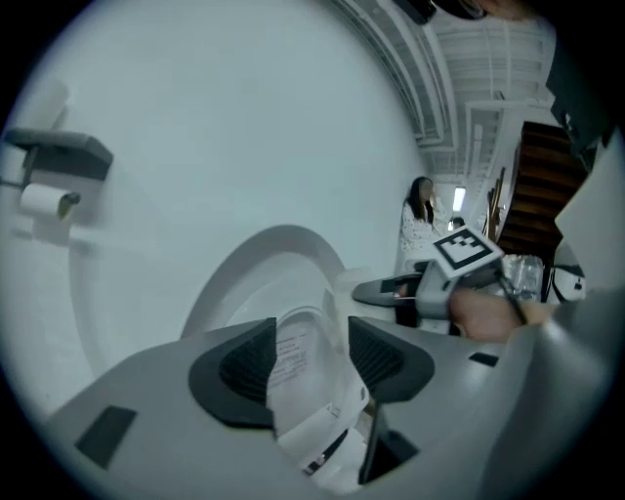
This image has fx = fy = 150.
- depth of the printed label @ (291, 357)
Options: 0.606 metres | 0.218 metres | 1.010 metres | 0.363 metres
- 0.218 metres
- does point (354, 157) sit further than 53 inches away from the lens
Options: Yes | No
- No
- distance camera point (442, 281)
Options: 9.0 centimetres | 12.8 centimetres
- 12.8 centimetres
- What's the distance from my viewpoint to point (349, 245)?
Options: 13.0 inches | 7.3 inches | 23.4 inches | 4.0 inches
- 23.4 inches
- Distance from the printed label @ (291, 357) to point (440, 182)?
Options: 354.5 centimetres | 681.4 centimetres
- 354.5 centimetres
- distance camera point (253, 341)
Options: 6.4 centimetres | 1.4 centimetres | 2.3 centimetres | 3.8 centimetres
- 6.4 centimetres
